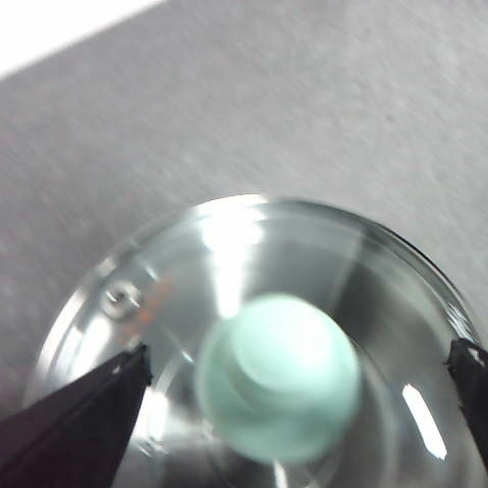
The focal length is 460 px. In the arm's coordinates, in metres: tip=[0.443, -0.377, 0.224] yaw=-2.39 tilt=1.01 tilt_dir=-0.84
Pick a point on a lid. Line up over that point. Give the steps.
Lid: pixel (263, 345)
Spot straight below the gripper: (305, 355)
Offset right in the image ≈ -0.011 m
Offset up in the image ≈ 0.002 m
Image right, in the arm's axes = (cos(yaw), sin(yaw)) = (cos(-2.39), sin(-2.39)) = (-0.731, -0.683)
Image up, in the arm's axes = (-sin(yaw), cos(yaw)) = (0.683, -0.731)
Move = offset right * image right + offset up * image up = -0.011 * (-0.731, -0.683) + 0.002 * (0.683, -0.731) = (0.009, 0.006) m
New position = tip + move = (0.443, -0.377) + (0.009, 0.006) = (0.452, -0.371) m
Distance to move = sqrt(0.009^2 + 0.006^2) = 0.011 m
Lined up before the move (within 0.02 m)? 0.011 < 0.02, so yes
